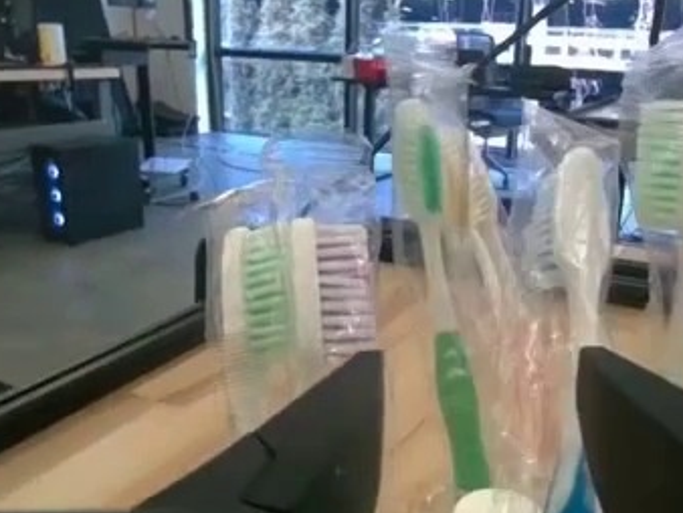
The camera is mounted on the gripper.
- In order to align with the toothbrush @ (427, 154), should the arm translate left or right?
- Left.
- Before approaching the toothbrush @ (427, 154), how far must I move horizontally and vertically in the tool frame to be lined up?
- Left by 1.1 cm, up by 2.3 cm.
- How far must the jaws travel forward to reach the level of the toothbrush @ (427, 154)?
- 6.5 cm.
